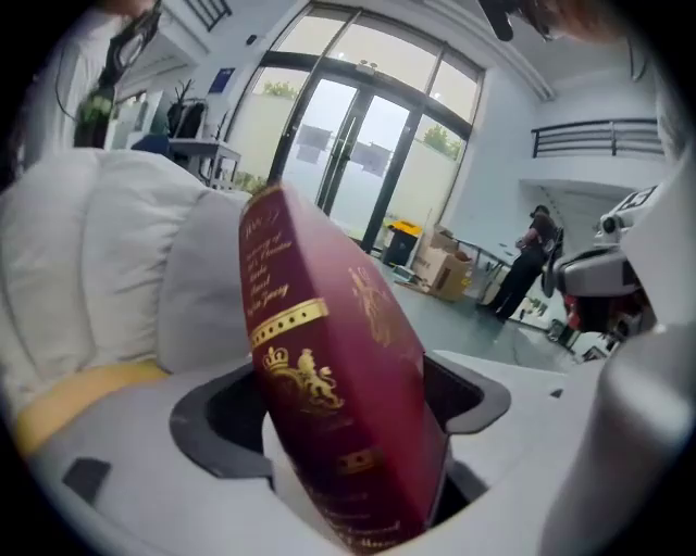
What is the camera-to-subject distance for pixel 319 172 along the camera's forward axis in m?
2.098

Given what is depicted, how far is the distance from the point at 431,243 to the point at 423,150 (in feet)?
5.096

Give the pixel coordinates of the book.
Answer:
[326, 402]

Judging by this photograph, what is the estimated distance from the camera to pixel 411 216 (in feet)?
8.002

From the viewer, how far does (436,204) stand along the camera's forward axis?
237.9cm

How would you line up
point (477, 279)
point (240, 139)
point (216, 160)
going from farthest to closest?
point (477, 279)
point (240, 139)
point (216, 160)

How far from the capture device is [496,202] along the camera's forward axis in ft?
6.964

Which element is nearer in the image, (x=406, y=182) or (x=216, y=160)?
(x=216, y=160)

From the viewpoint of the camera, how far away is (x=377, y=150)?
6.642ft

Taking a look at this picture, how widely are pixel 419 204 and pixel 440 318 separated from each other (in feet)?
6.190

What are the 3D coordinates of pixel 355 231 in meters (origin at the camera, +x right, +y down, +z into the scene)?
(0.071, -0.701, 2.493)

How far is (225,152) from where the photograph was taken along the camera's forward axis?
3.426ft

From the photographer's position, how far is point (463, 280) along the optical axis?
1.708 meters

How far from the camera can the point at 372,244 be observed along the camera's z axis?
251.6cm

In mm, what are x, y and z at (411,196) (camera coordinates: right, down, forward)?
(946, -1258, 2315)

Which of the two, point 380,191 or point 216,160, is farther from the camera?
point 380,191

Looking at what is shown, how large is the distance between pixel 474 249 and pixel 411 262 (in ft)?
2.959

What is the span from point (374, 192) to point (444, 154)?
136.9cm
